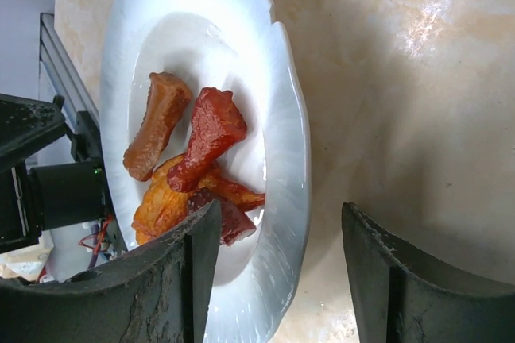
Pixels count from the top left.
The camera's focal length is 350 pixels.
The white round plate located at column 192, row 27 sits 10.9 cm from the gripper's fingertips.
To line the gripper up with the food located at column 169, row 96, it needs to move 6.6 cm to the left.
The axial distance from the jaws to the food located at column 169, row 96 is 7.8 cm.
